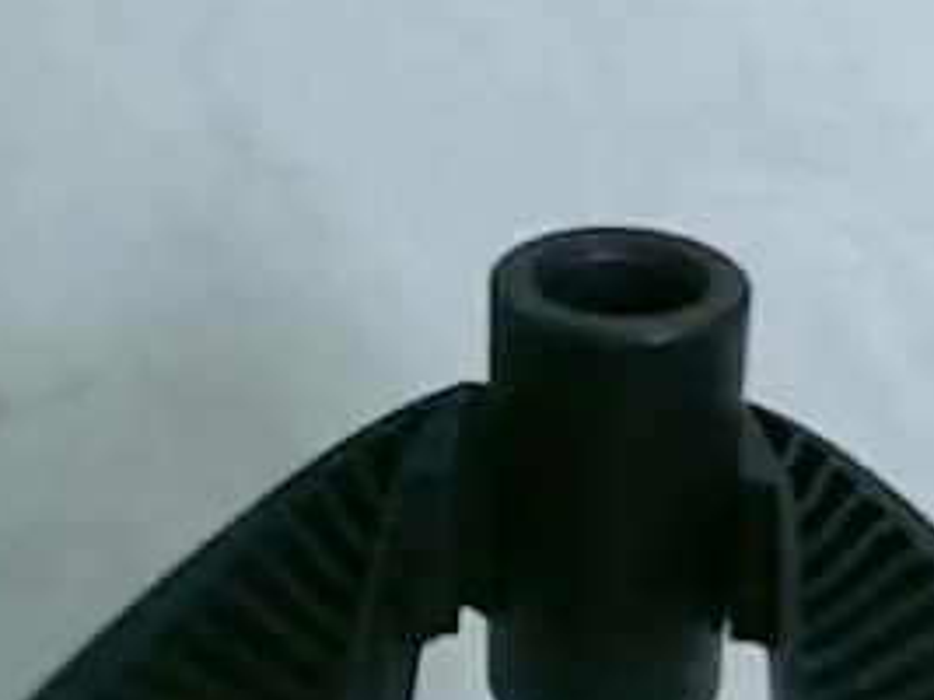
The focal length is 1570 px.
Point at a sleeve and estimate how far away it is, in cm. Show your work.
Location: (617, 330)
Edge pixels: (492, 486), (748, 496)
Span in pixels = √((748 − 492)² + (496 − 486)²) = 256 px
Physical span ≈ 2.1 cm
Distance = focal length × physical span / span in pixels = 1570 × 2.1 / 256 = 12.9 cm
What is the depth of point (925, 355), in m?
0.199
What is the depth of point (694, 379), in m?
0.122
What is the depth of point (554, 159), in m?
0.207
